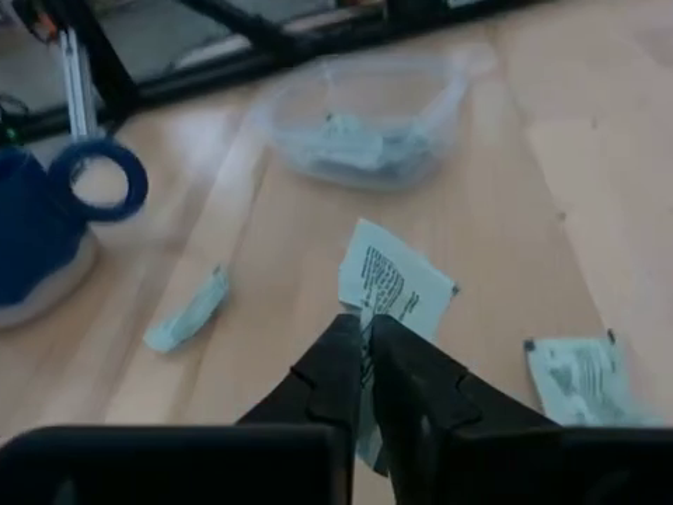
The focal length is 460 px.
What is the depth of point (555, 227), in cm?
22.8
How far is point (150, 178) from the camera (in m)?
0.417
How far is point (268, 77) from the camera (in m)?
0.507
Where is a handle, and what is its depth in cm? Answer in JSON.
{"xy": [98, 147], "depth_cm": 31.2}
